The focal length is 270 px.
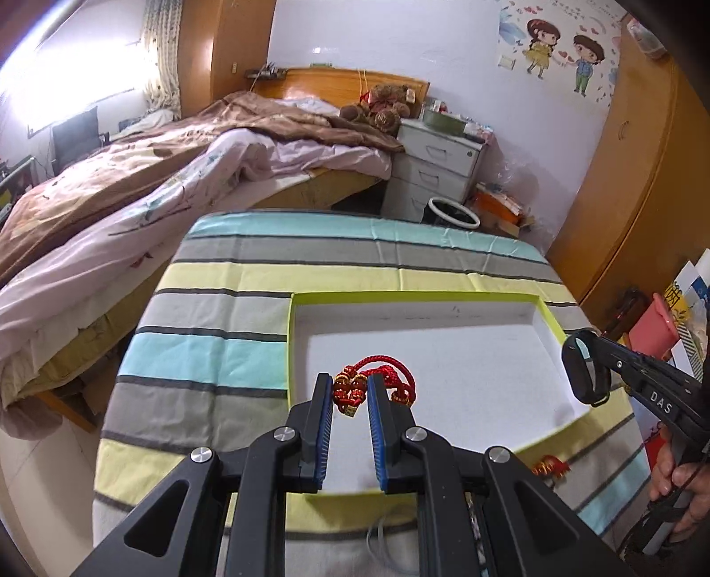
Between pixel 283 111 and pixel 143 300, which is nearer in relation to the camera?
pixel 143 300

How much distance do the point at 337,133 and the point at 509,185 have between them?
3.349 feet

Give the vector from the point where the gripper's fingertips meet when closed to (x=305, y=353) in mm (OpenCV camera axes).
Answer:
(-36, -1, 81)

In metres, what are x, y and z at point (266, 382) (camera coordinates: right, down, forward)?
(-0.063, 0.053, 0.189)

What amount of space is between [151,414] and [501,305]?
0.34m

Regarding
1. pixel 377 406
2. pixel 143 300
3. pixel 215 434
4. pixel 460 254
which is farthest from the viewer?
pixel 143 300

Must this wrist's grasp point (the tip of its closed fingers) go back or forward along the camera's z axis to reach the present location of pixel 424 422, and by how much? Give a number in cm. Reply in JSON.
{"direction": "forward", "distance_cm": 5.5}

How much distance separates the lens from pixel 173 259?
26.7 cm

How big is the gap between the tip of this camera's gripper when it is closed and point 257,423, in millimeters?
84

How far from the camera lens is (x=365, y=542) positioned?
0.12 meters

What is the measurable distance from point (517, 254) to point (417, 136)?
3.088ft

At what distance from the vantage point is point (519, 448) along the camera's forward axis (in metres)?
0.14

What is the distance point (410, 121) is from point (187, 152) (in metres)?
0.96

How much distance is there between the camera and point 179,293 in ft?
0.76

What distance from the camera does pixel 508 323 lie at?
0.27 metres

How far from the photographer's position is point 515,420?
7.55 inches

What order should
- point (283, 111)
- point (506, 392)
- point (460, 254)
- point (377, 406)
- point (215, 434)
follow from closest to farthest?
point (377, 406), point (215, 434), point (506, 392), point (460, 254), point (283, 111)

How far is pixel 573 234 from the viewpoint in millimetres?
999

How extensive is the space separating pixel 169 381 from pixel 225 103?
2130 millimetres

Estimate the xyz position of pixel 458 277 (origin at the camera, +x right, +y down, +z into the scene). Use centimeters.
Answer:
(13.1, -4.2, 31.8)

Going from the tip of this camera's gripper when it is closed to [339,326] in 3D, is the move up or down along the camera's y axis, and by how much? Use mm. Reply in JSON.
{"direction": "up", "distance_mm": 22}

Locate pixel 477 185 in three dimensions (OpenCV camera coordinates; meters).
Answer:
(0.695, -0.695, 1.281)

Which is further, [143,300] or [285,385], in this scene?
[143,300]

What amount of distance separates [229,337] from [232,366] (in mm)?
29

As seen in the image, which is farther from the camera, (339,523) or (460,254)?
(460,254)

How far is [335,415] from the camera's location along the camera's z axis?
0.592ft

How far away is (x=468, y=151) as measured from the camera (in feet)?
3.15
